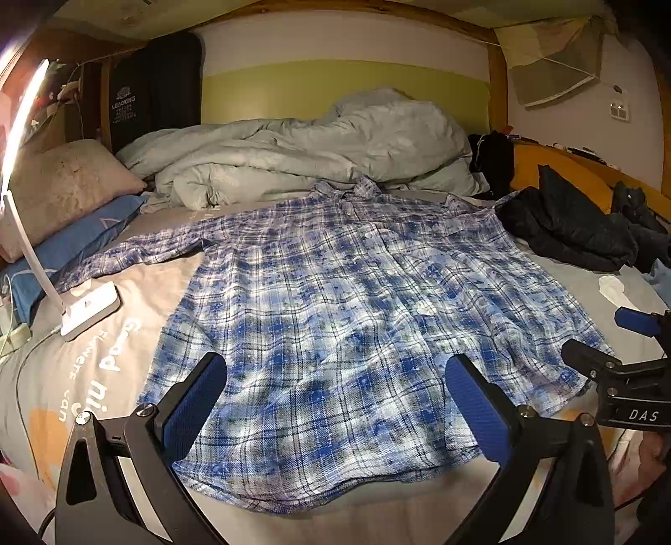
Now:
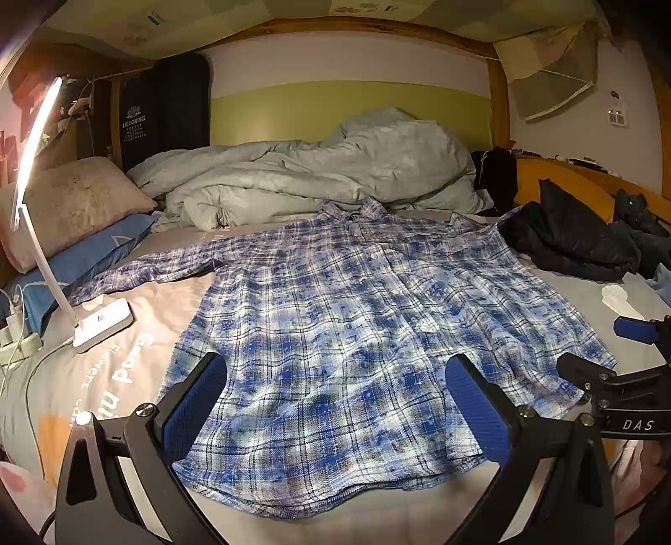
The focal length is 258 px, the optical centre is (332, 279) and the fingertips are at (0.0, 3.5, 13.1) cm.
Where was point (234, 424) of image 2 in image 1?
[224, 413]
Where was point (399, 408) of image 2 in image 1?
[396, 396]
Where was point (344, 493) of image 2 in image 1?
[340, 487]
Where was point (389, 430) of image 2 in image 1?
[386, 419]
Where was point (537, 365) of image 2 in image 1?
[536, 353]
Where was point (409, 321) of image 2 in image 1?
[406, 303]
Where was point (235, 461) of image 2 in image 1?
[225, 452]
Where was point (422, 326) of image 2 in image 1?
[418, 308]
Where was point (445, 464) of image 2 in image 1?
[445, 455]
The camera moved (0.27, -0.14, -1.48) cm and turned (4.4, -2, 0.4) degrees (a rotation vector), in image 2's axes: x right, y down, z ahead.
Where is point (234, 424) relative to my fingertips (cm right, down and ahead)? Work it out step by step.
Same point in image 1: (224, 413)
Lens distortion: too large to triangulate
Depth ≈ 20.2 cm
Right of the camera ≈ -9.3 cm
Down from the camera ≈ 13.6 cm
From the fingertips = (right, down, depth) - fingertips = (-9.3, 13.6, 20.2) - (0.0, 3.5, 13.1) = (-9.3, 10.1, 7.1) cm
Between the fingers? no
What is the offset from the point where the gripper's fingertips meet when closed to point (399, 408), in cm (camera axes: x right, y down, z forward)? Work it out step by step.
Same point in image 1: (396, 396)
Lens distortion: too large to triangulate
Depth ≈ 20.1 cm
Right of the camera ≈ 5.8 cm
Down from the camera ≈ 11.4 cm
From the fingertips = (right, down, depth) - fingertips = (5.8, 11.4, 20.1) - (0.0, 3.5, 13.1) = (5.8, 7.9, 7.0) cm
Between the fingers? no
